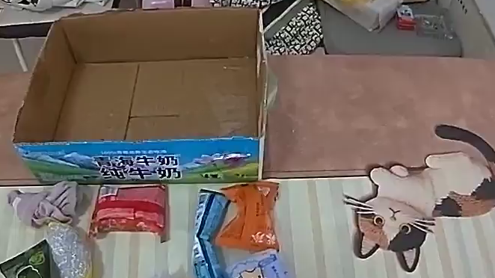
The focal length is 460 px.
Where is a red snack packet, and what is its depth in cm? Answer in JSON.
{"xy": [122, 209], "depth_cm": 58.8}
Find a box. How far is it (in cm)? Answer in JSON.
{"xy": [138, 98], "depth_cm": 72.1}
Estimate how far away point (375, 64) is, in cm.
80.2
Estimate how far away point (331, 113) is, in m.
0.736
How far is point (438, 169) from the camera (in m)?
0.691
